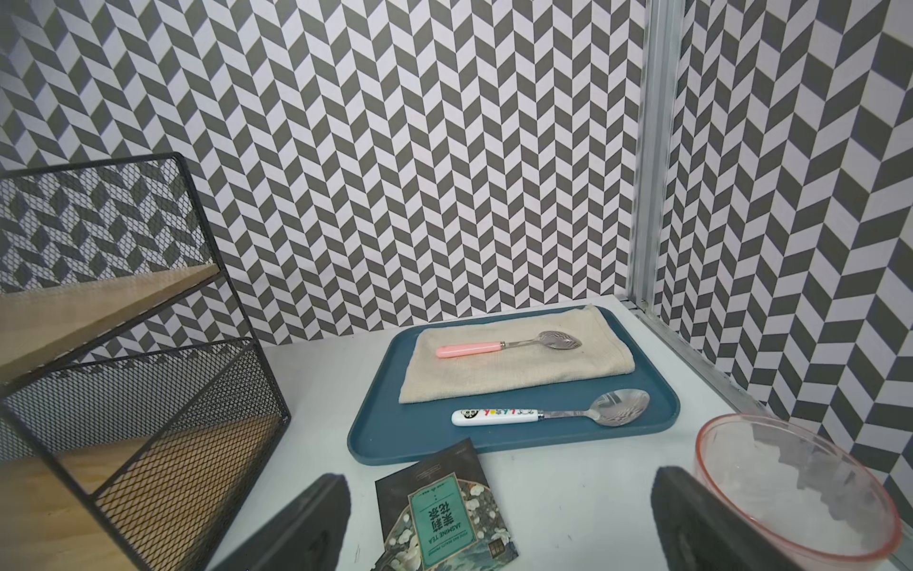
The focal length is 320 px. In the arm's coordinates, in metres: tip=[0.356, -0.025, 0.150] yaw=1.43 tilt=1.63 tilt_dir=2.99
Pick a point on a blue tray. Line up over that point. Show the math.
Blue tray: at (397, 433)
Going straight down, the gripper lands: below the image
Gap right in the image ≈ -0.098 m
Gap up in the image ≈ 0.177 m
Image right, in the arm's axes = (cos(yaw), sin(yaw)) = (cos(1.43), sin(1.43)) = (0.140, 0.990)
Image up, in the arm's axes = (-sin(yaw), cos(yaw)) = (-0.990, 0.140)
Move = gap right × image right + gap up × image up = -0.098 × (0.140, 0.990) + 0.177 × (-0.990, 0.140) = (-0.189, -0.072) m
Goal = tip + move = (0.356, -0.025) + (-0.189, -0.072) = (0.167, -0.097) m
Length of the move = √((-0.189)² + (-0.072)²) = 0.202 m
Already lined up (within 0.02 m)? 0.202 ≥ 0.02, so no
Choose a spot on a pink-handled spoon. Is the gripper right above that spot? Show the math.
Pink-handled spoon: at (556, 339)
Going straight down, the gripper lands: below the image
Gap right in the image ≈ 0.089 m
Gap up in the image ≈ 0.293 m
Image right, in the arm's axes = (cos(yaw), sin(yaw)) = (cos(1.43), sin(1.43)) = (0.140, 0.990)
Image up, in the arm's axes = (-sin(yaw), cos(yaw)) = (-0.990, 0.140)
Move = gap right × image right + gap up × image up = 0.089 × (0.140, 0.990) + 0.293 × (-0.990, 0.140) = (-0.278, 0.129) m
Goal = tip + move = (0.356, -0.025) + (-0.278, 0.129) = (0.078, 0.104) m
Length of the move = √((-0.278)² + 0.129²) = 0.306 m
Lined up (within 0.02 m)? 0.306 ≥ 0.02, so no
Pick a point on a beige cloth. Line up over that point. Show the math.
Beige cloth: at (530, 365)
Going straight down, the gripper lands: below the image
Gap right in the image ≈ 0.048 m
Gap up in the image ≈ 0.248 m
Image right, in the arm's axes = (cos(yaw), sin(yaw)) = (cos(1.43), sin(1.43)) = (0.140, 0.990)
Image up, in the arm's axes = (-sin(yaw), cos(yaw)) = (-0.990, 0.140)
Move = gap right × image right + gap up × image up = 0.048 × (0.140, 0.990) + 0.248 × (-0.990, 0.140) = (-0.239, 0.082) m
Goal = tip + move = (0.356, -0.025) + (-0.239, 0.082) = (0.117, 0.057) m
Length of the move = √((-0.239)² + 0.082²) = 0.253 m
Already lined up (within 0.02 m)? 0.253 ≥ 0.02, so no
